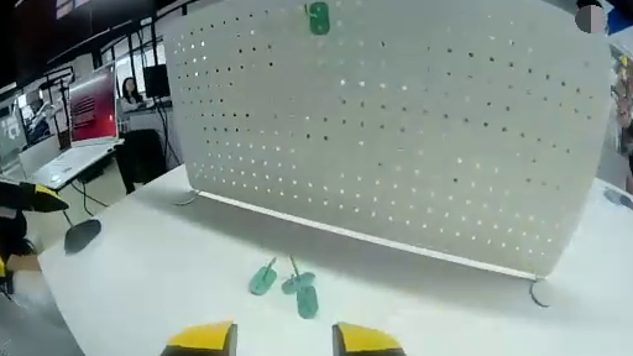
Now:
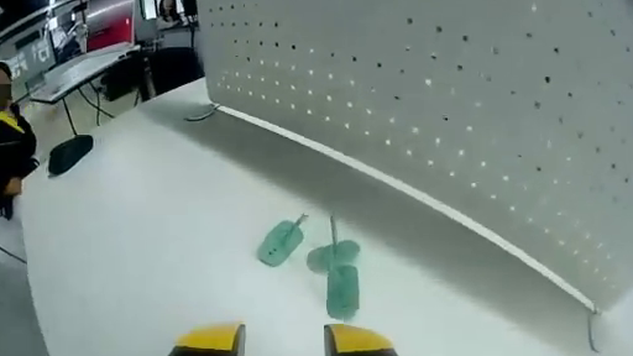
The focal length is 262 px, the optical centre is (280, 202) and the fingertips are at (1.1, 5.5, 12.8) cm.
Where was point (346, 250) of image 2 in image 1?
[306, 277]
